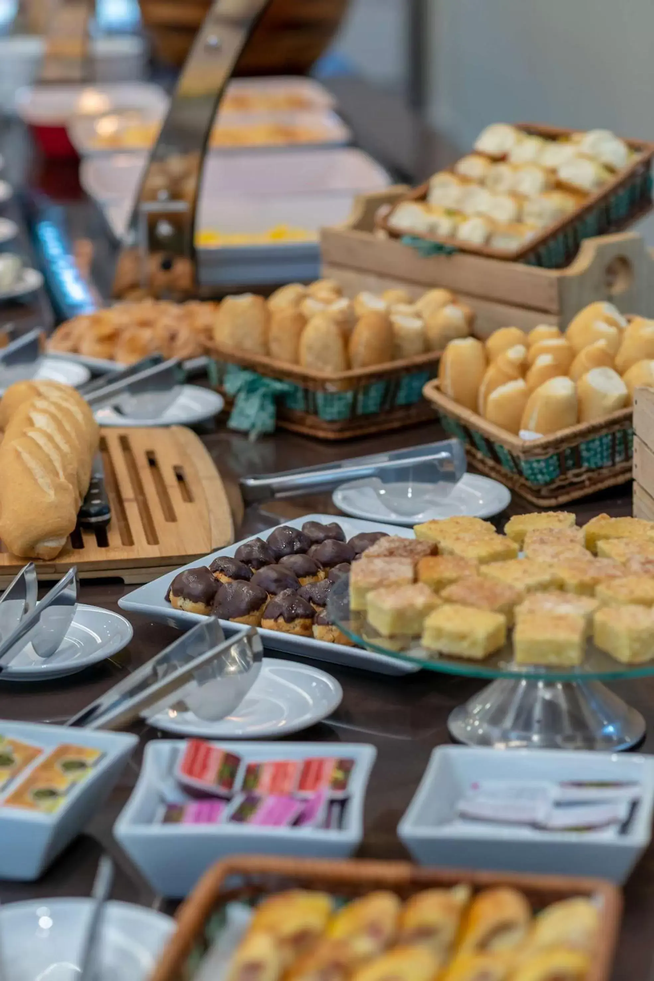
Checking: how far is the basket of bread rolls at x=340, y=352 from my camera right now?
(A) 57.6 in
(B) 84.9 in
(B) 84.9 in
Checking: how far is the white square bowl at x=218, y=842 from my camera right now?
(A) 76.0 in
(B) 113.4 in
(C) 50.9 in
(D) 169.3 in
(C) 50.9 in
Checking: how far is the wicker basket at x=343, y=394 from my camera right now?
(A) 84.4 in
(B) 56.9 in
(A) 84.4 in
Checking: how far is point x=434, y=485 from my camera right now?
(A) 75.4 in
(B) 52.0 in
(A) 75.4 in
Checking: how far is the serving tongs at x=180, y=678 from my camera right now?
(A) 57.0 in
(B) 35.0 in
(A) 57.0 in
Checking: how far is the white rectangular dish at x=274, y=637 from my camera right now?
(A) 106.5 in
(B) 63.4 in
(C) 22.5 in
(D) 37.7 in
(B) 63.4 in
